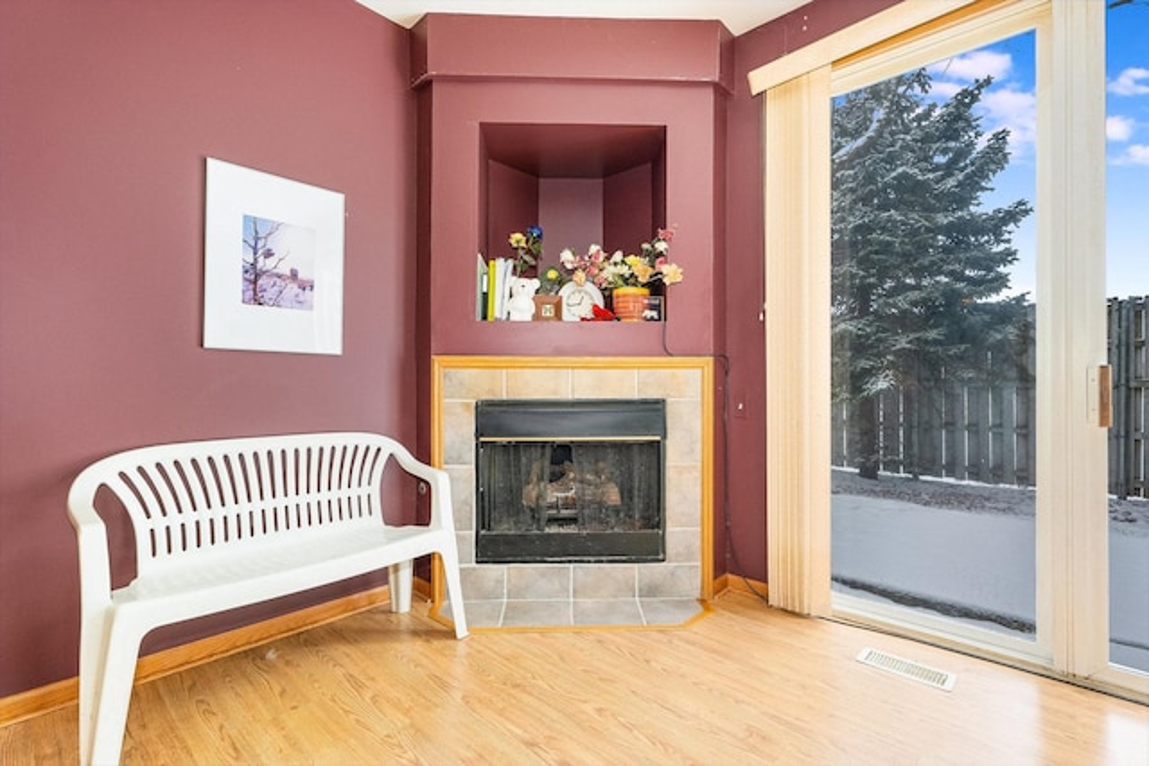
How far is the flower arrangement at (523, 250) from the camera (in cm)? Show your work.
Endpoints: (531, 225), (531, 275)
Actual span ≈ 25.5 cm
Apparent span = 275 - 225 = 50 px
Focal length ≈ 580 px
Distance = focal length × actual span / apparent span = 580 × 25.5 / 50 = 295.8 cm
